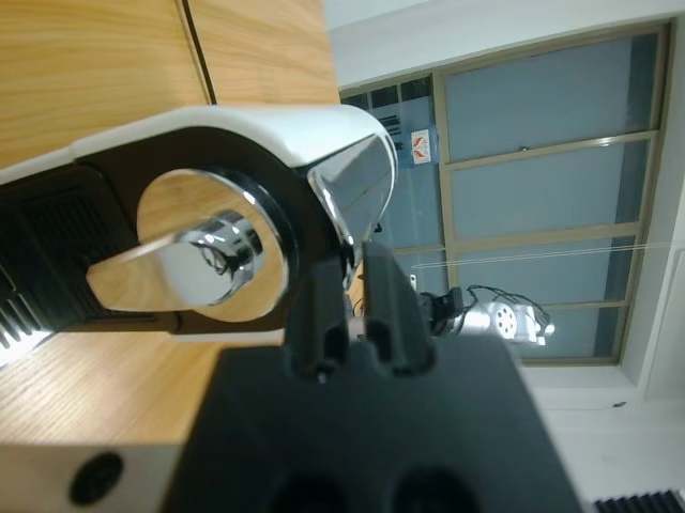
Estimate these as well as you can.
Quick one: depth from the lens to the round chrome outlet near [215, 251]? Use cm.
10.0 cm
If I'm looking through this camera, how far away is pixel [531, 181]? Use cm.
224.4 cm
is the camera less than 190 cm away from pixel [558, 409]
No
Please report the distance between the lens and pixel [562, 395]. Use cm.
260.9 cm
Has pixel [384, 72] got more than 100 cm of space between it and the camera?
Yes
